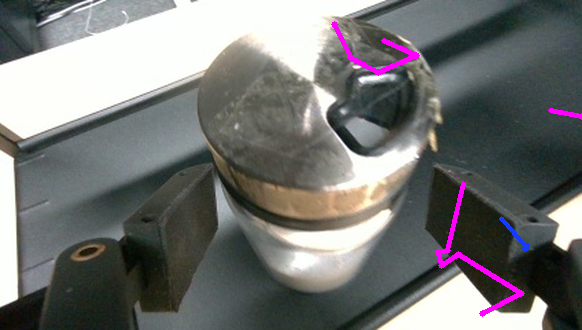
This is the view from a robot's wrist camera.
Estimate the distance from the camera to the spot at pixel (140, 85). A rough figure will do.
27 centimetres
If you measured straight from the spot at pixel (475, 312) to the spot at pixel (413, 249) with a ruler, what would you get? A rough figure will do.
4 centimetres
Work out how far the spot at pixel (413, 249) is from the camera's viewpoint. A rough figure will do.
17 centimetres
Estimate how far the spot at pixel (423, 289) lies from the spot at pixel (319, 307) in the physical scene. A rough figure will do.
6 centimetres
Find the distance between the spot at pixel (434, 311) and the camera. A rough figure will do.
16 centimetres
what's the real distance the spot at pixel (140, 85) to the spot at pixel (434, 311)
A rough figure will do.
28 centimetres
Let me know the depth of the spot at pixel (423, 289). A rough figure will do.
16 centimetres
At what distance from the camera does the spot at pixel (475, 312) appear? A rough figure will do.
16 centimetres
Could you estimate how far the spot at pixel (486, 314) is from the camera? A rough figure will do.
16 centimetres
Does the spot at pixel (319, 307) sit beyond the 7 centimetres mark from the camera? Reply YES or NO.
YES
